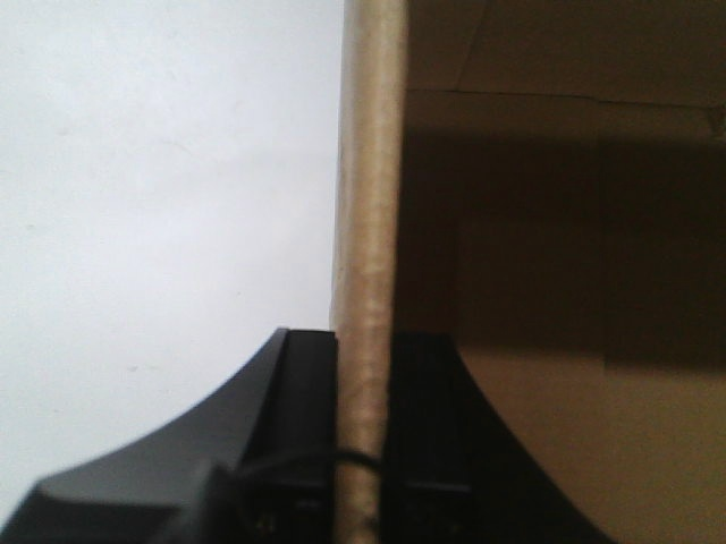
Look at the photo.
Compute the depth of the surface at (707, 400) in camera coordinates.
317 mm, roughly.
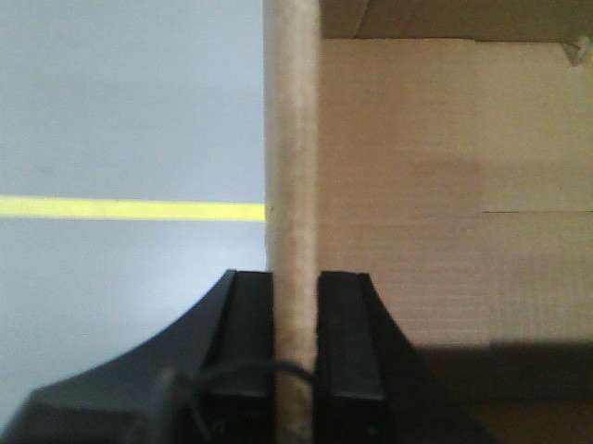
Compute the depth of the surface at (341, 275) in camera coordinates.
106 mm, roughly.
